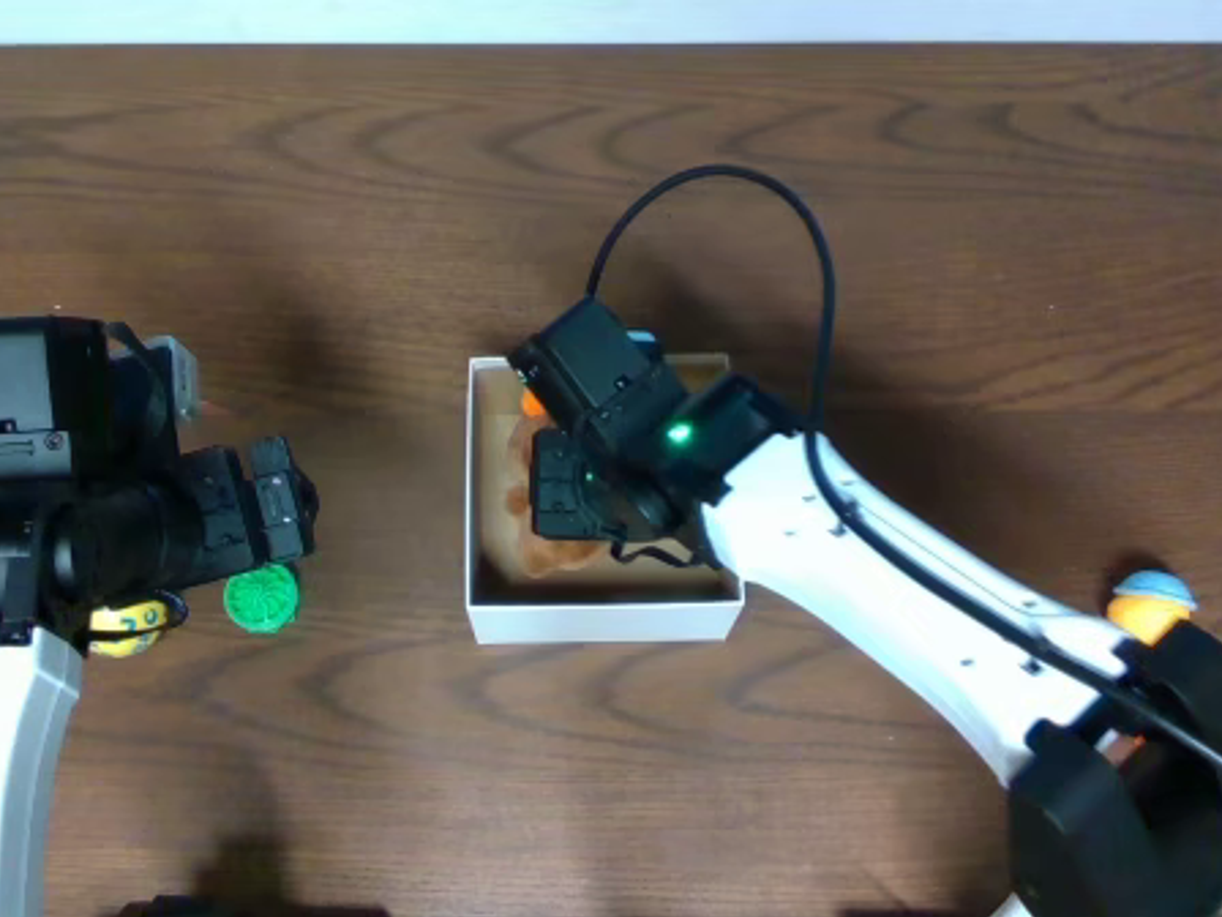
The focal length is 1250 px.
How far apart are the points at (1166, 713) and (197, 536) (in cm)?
44.4
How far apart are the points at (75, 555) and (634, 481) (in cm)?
24.7
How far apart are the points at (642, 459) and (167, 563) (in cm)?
23.5
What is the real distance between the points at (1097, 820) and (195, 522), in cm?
42.6
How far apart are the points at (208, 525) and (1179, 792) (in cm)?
44.9
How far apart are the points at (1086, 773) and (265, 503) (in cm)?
40.4
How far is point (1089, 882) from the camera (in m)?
0.44
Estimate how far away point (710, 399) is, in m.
0.58
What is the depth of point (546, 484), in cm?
73.9
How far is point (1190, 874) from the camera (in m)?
0.46
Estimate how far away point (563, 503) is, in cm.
74.0
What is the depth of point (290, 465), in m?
0.65
